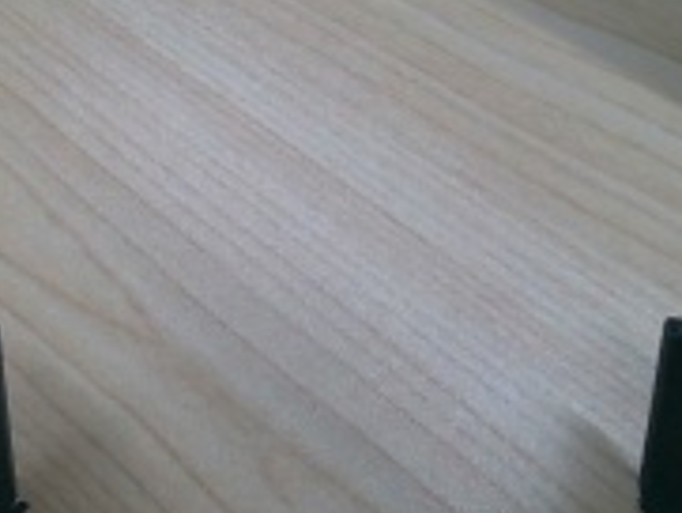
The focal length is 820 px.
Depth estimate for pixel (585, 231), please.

approx. 0.124 m

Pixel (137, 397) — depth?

approx. 0.104 m

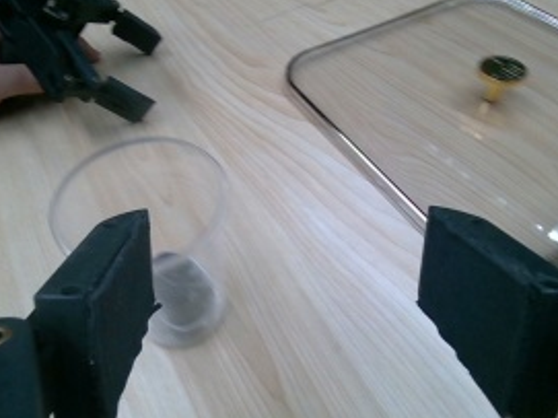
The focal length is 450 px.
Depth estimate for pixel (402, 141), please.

approx. 0.322 m

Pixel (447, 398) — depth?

approx. 0.214 m

